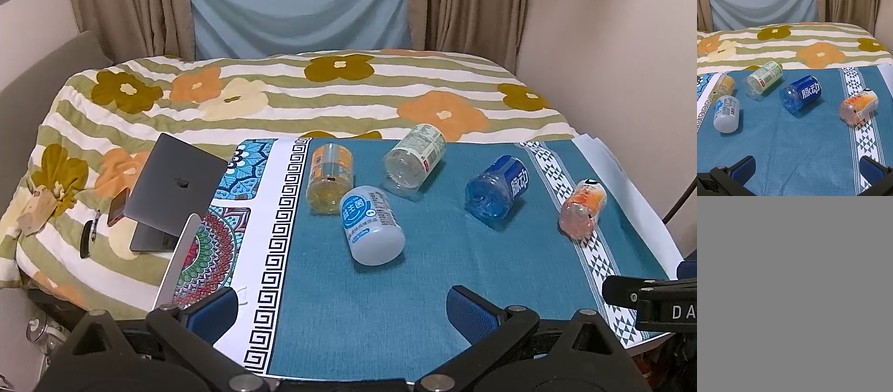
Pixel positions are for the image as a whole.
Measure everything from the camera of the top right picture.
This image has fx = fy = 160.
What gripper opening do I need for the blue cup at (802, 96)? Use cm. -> It's about 6.2 centimetres across.
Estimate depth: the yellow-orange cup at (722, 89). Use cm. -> Approximately 38.7 centimetres.
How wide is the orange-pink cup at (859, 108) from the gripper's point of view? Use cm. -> I'd put it at 5.4 centimetres.
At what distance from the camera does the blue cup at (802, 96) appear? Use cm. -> 36.1 centimetres or so.
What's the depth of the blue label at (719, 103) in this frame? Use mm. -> 345 millimetres, roughly.
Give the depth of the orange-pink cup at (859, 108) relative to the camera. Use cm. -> Roughly 33.2 centimetres from the viewpoint.
